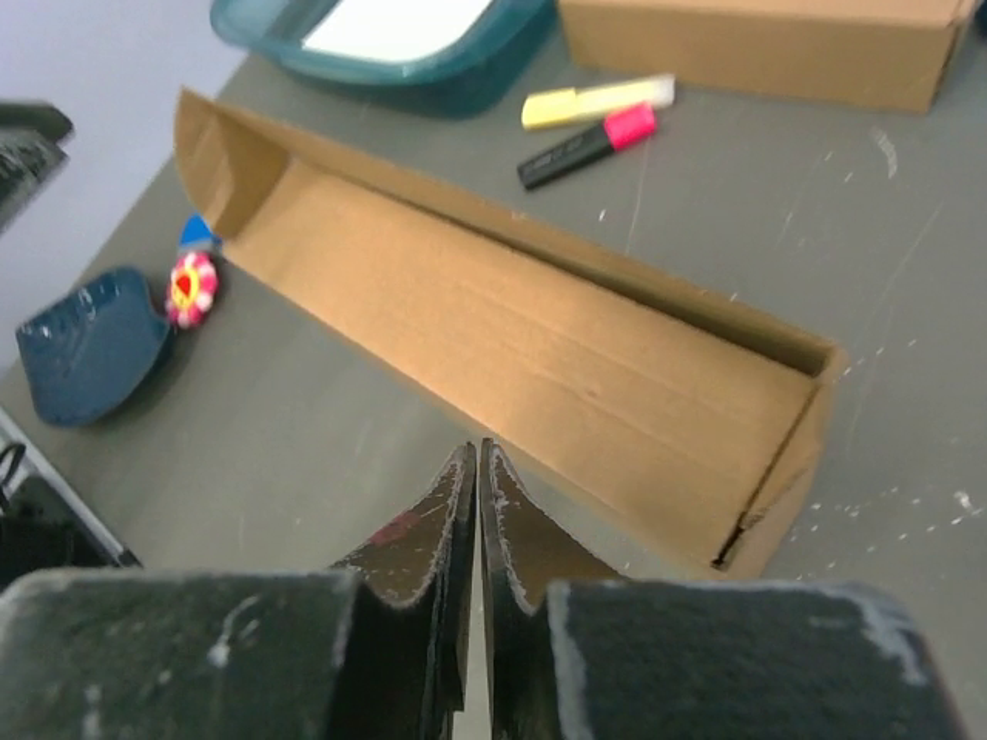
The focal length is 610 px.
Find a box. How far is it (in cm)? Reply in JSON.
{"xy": [861, 53], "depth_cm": 35.9}
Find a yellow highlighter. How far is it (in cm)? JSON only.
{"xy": [563, 107], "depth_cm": 46.6}
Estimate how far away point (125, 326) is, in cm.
56.0
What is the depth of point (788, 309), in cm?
36.0
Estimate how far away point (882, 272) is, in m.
0.347
